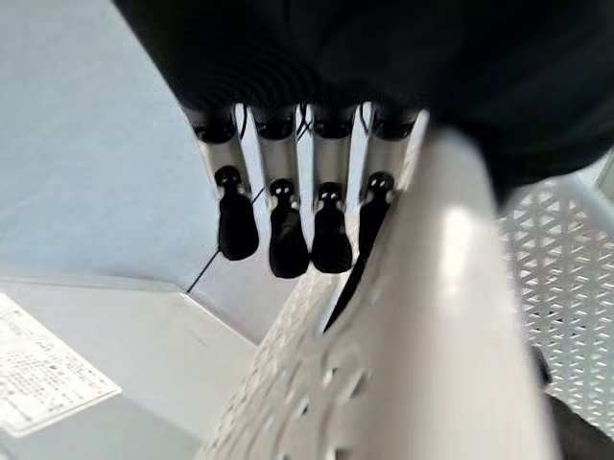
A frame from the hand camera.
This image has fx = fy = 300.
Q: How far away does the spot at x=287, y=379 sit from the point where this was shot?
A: 15.1 centimeters
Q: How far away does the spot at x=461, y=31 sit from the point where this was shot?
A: 4.2 centimeters
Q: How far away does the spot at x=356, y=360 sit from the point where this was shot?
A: 9.7 centimeters
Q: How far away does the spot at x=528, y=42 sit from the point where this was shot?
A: 4.1 centimeters
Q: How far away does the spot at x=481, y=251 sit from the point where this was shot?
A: 7.8 centimeters
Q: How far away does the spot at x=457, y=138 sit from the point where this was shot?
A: 6.7 centimeters
